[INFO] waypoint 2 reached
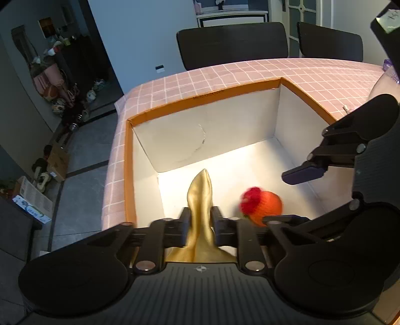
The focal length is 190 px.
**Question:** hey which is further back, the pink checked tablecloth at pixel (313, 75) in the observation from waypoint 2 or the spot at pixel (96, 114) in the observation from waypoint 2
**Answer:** spot at pixel (96, 114) in the observation from waypoint 2

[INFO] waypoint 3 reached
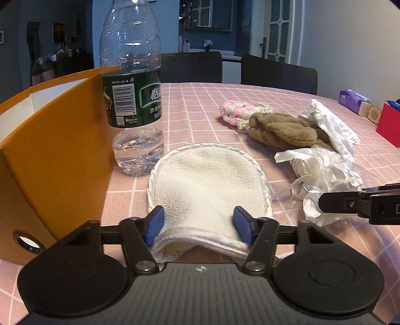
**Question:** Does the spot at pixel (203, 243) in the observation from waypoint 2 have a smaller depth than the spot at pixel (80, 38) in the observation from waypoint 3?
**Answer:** Yep

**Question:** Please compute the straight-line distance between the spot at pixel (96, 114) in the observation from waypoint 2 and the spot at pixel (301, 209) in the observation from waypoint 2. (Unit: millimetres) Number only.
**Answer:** 2436

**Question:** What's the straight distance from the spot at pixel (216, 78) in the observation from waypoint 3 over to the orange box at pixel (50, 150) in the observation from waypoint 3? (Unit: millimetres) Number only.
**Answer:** 745

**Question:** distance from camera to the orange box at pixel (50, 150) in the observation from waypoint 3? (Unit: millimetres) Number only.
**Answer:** 80

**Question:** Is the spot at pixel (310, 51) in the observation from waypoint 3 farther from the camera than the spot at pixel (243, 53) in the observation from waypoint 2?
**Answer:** Yep

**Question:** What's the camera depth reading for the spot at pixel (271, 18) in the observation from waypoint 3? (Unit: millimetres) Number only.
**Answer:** 1384

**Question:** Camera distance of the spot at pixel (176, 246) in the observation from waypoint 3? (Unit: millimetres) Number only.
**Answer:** 127

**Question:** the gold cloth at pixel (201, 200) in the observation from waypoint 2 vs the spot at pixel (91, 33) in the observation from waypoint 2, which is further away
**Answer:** spot at pixel (91, 33) in the observation from waypoint 2

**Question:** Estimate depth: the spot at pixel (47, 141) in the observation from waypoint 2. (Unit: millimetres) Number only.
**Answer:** 1716

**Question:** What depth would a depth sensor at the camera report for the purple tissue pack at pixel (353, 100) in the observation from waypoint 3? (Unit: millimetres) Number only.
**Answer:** 603

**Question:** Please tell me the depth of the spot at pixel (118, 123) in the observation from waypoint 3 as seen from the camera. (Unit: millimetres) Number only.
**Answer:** 174

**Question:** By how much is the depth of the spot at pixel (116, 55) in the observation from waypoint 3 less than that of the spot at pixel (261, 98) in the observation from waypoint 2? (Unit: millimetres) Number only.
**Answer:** 118

